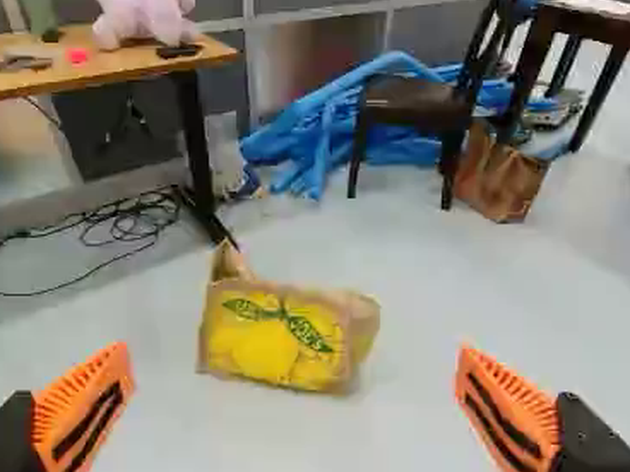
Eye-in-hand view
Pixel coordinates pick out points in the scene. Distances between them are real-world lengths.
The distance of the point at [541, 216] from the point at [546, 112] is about 40.8 in.
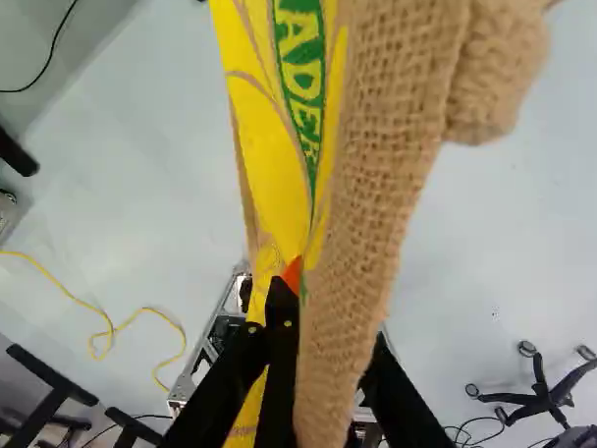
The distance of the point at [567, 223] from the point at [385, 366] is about 51.2 in.
